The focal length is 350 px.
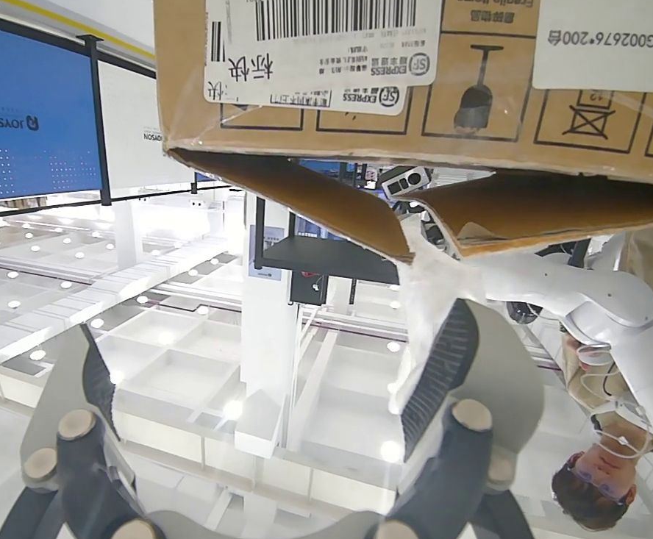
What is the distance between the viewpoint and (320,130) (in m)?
0.13

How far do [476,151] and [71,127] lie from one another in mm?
2500

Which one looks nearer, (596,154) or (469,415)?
(469,415)

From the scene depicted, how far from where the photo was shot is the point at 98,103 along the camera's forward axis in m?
2.05

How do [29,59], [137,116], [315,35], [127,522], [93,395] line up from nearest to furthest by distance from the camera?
[127,522] → [93,395] → [315,35] → [29,59] → [137,116]

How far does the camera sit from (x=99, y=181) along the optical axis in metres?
2.20

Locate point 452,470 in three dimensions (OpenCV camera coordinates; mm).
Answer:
(24, 39, 67)

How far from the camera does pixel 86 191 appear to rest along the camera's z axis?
2.13 m

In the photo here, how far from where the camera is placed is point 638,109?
0.12 m

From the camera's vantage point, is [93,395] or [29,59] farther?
[29,59]

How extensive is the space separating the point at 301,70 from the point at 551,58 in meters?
0.08

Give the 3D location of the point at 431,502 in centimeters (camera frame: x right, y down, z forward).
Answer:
(1.9, 4.3, 6.4)

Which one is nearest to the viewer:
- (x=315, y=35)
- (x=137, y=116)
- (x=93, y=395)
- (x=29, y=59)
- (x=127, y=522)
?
(x=127, y=522)

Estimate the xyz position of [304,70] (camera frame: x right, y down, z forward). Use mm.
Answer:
(-8, -70, 127)

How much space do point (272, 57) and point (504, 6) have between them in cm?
7.9

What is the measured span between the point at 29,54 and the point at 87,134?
515mm

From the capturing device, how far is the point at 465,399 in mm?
77

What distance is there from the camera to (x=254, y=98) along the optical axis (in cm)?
13.1

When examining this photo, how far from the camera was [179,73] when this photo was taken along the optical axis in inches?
5.12

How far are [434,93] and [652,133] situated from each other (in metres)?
0.08

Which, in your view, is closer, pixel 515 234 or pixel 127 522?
pixel 127 522

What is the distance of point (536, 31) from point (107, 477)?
0.17 meters

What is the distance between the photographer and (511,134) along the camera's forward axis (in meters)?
0.13
